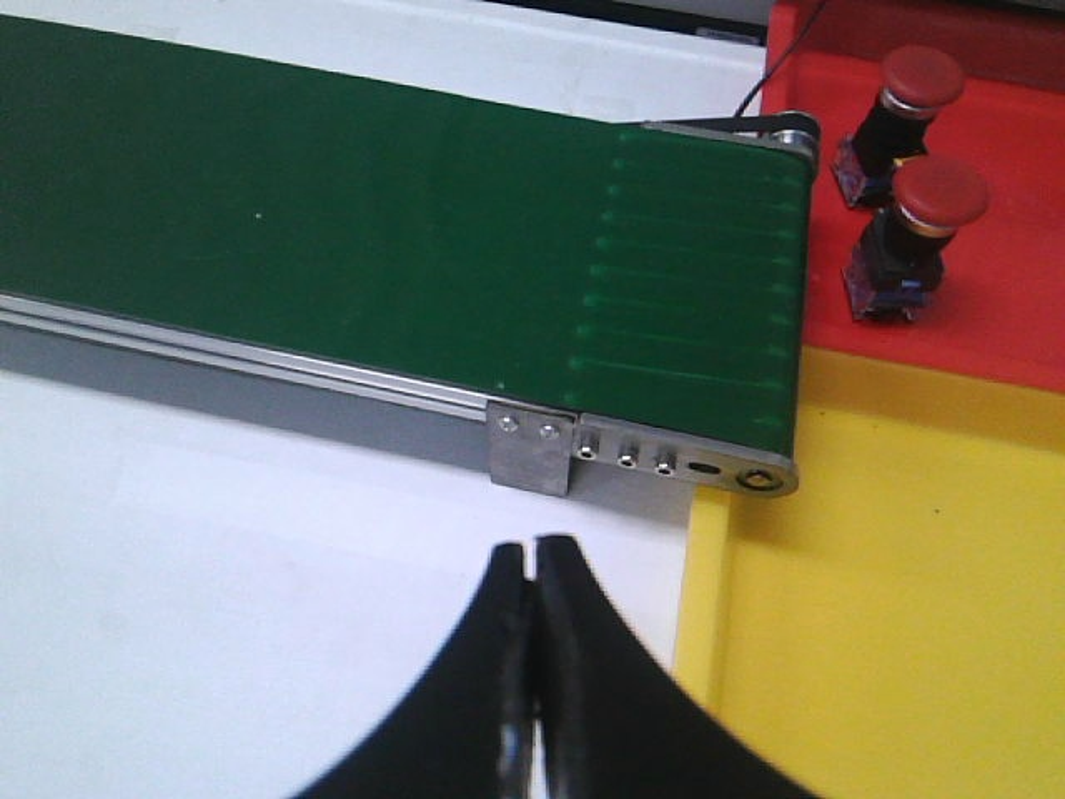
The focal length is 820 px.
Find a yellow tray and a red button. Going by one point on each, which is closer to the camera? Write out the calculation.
Yellow tray: pixel (874, 615), depth ~ 32.6 cm
Red button: pixel (922, 75), depth ~ 38.0 cm
Depths: 32.6 < 38.0
Closer: yellow tray
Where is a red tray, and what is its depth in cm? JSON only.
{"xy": [992, 325], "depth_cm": 39.9}
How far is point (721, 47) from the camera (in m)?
0.503
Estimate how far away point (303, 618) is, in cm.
32.5
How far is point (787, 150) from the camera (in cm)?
36.2
